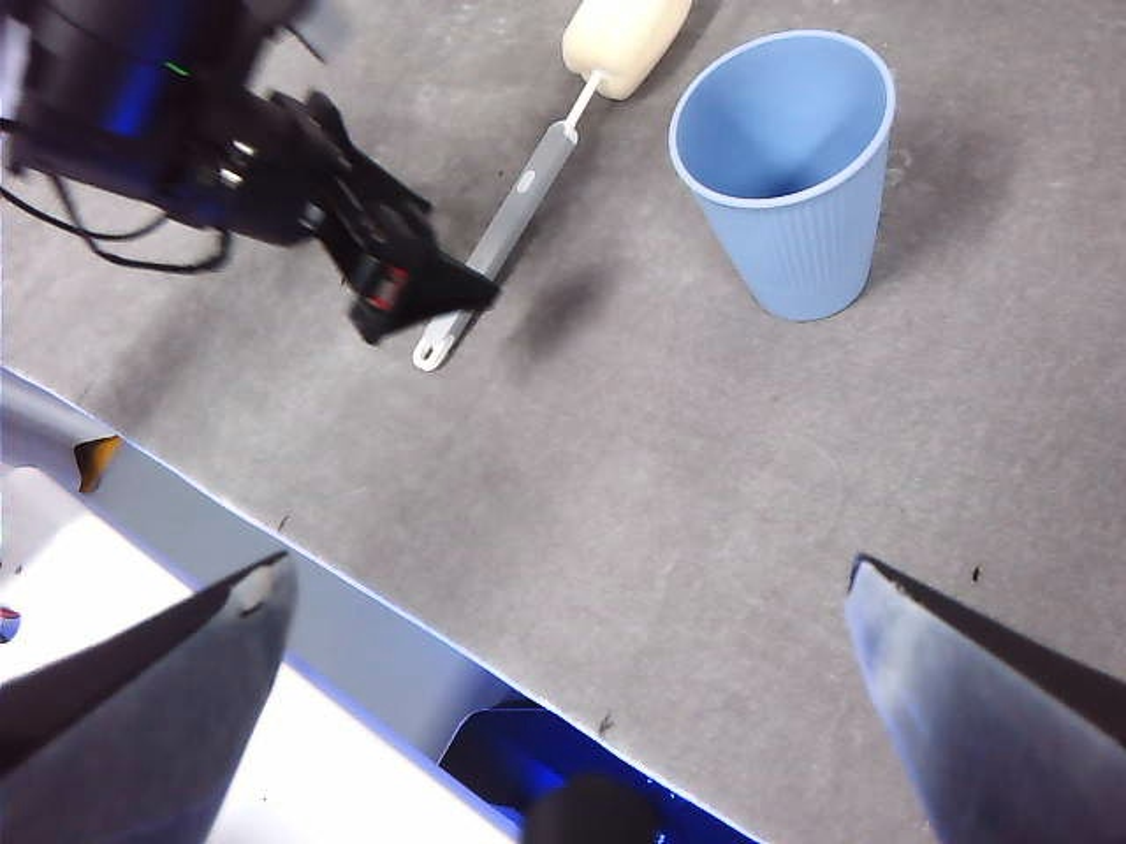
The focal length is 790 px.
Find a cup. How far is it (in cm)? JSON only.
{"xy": [780, 132], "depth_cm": 34.9}
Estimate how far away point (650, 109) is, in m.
0.466
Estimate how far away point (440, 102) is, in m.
0.539
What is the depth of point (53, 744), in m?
0.076
